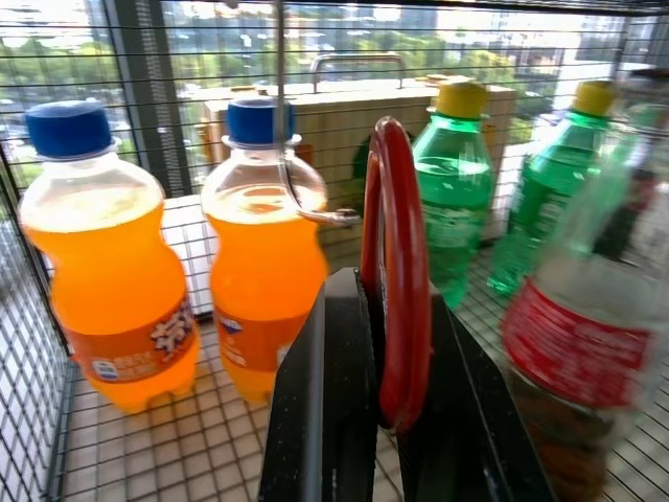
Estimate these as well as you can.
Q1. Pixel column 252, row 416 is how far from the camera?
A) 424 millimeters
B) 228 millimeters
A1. B)

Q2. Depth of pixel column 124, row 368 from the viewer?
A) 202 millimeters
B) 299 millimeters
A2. A)

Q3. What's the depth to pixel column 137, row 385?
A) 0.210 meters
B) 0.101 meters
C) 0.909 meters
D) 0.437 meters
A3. A)

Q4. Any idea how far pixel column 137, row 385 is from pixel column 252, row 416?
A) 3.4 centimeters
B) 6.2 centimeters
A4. B)

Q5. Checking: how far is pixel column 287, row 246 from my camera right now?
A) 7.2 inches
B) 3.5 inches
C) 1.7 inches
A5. A)

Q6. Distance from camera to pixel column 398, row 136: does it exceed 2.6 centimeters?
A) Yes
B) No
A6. A)

